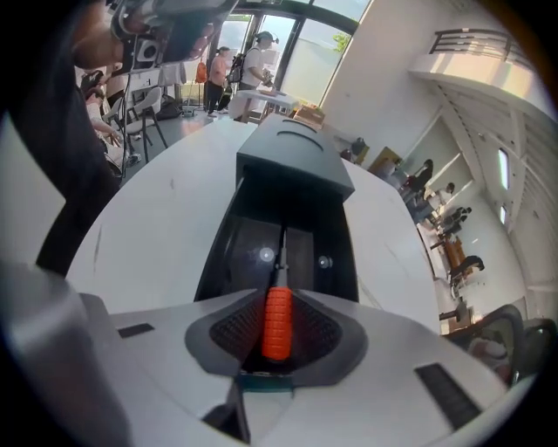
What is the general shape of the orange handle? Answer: Roughly cylindrical.
Estimate the true distance between the surface at (402, 206) and the white table at (166, 218). A rough figure will do. Use a full sentence. Answer: The direct distance between the surface at (402, 206) and the white table at (166, 218) works out to 0.7 metres.
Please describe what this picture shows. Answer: A gripper holds a screwdriver-like tool with an orange handle over an open dark box on a white table, in a bright room with several people in the background.
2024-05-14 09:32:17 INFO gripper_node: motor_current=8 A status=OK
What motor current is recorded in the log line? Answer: 8 A
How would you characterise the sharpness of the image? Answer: Somewhat soft and hazy.
